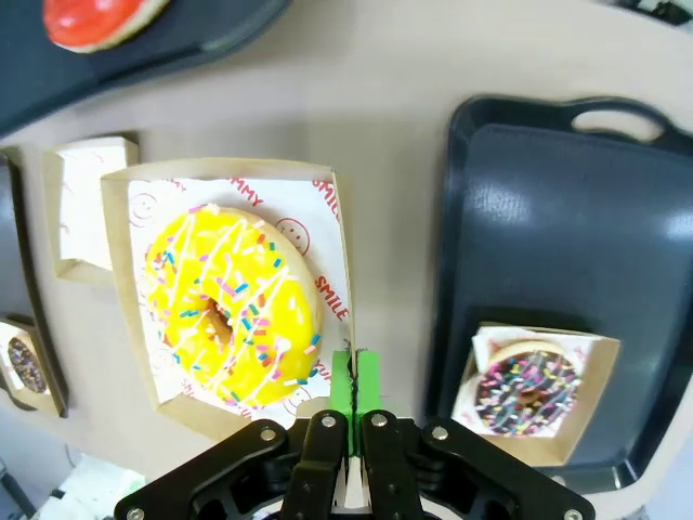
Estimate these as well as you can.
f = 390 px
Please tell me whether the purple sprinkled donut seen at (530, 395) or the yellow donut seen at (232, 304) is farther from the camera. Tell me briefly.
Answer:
The purple sprinkled donut sits farther back.
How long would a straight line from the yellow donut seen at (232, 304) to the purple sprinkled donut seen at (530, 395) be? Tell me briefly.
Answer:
I'd say 25.1 cm.
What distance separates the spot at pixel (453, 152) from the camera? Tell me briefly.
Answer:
26.1 cm.
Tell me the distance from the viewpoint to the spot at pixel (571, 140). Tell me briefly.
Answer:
Somewhere near 26.2 cm.
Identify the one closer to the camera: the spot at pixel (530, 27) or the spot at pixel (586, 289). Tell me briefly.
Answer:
That would be the spot at pixel (530, 27).
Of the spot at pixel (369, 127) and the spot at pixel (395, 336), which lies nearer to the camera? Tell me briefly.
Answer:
Looks like the spot at pixel (369, 127).
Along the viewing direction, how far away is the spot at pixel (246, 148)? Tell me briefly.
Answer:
30.6 cm or so.
